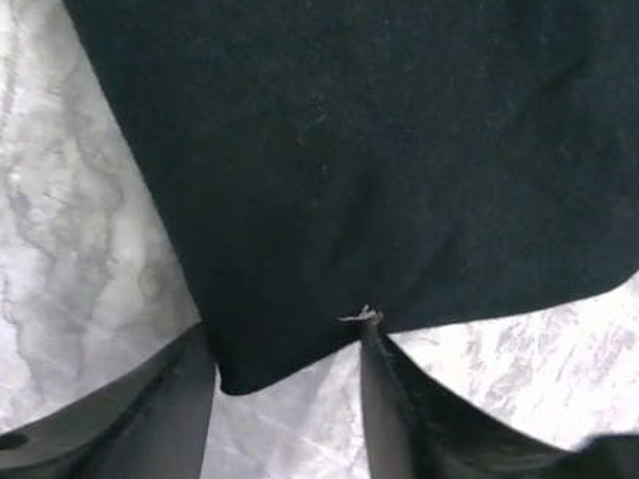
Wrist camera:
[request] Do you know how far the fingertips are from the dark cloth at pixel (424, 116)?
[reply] Looks like 2.5 in.
